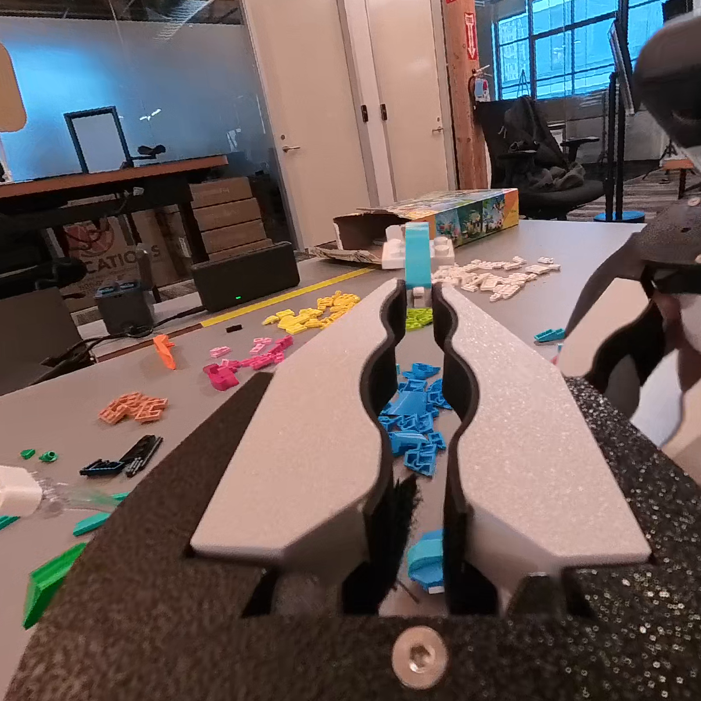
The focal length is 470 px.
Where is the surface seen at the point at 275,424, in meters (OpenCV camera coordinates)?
(-0.013, 0.013, 0.087)

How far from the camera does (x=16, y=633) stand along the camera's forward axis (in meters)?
0.216

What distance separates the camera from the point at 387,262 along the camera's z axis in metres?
0.155

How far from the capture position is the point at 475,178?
3683mm

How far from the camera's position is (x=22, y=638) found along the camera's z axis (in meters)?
0.213

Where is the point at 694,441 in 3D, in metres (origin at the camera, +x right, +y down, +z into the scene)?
(0.117, 0.031, 0.145)

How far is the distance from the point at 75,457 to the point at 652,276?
0.363 meters

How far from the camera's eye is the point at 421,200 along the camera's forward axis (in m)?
0.782

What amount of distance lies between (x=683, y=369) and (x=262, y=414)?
0.210m

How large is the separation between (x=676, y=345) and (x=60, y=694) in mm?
244

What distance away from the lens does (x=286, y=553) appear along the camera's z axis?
6.6 centimetres

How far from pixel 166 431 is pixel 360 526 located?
304 millimetres

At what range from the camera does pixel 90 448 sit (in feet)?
1.134

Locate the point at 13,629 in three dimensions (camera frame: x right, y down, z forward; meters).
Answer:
(-0.134, 0.113, 0.217)

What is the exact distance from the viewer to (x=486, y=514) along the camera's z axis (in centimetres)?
6.8

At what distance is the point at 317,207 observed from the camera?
4.532m
